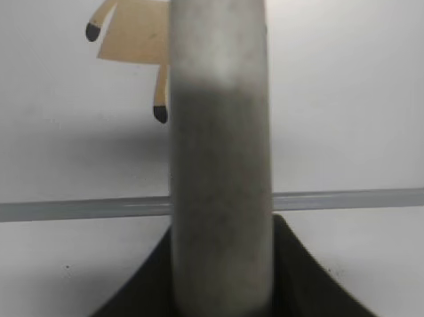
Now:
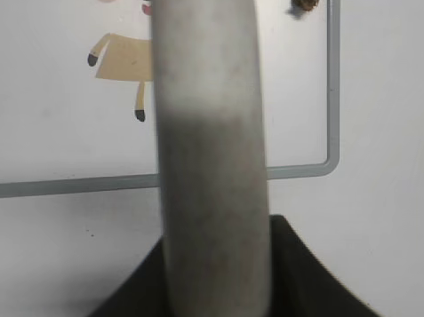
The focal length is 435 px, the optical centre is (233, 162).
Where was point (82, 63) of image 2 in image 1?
[80, 36]
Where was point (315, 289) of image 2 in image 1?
on the gripper
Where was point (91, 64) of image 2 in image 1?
[90, 38]
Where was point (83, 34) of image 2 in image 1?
out of view
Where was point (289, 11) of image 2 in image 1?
out of view
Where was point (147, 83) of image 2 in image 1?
[168, 67]
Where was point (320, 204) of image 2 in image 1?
[416, 244]
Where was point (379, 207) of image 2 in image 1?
out of view
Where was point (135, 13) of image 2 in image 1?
out of view
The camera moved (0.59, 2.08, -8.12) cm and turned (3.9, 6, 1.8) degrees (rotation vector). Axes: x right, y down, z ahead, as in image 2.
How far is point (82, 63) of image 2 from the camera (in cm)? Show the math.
Same point in image 1: (80, 36)
Lens distortion: small
Without the rotation = (80, 36) rotated by (-3.9, -6, -1.8) degrees = (26, 68)
Disparity in x = 26 - 82 = -56 px
Pixels from centre = 26 - 233 = -207 px
Depth = (focal length × move right - pixels from centre × move ahead) / disparity = (435 × 0.59 - (-207) × (-8.12)) / (-56) = (256.65 - 1680.84) / (-56) = -1424.19 / (-56) = 25.4 cm
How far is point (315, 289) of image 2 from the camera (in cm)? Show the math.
Same point in image 1: it moves with the camera, so can't triangulate
Depth ≈ 8.2 cm
